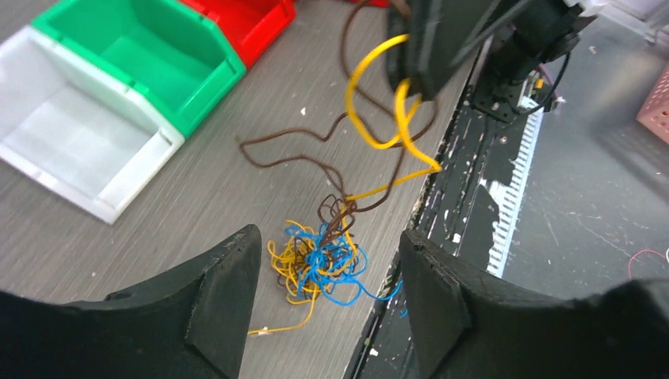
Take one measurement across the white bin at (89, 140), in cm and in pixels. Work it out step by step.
True span ≈ 12.4 cm
Opposite edges: (37, 180), (104, 73)
Apparent span = √((104 - 37)² + (180 - 73)²) = 126 px
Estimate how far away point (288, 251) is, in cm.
38.4
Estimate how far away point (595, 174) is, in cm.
52.3
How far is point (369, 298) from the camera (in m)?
0.402
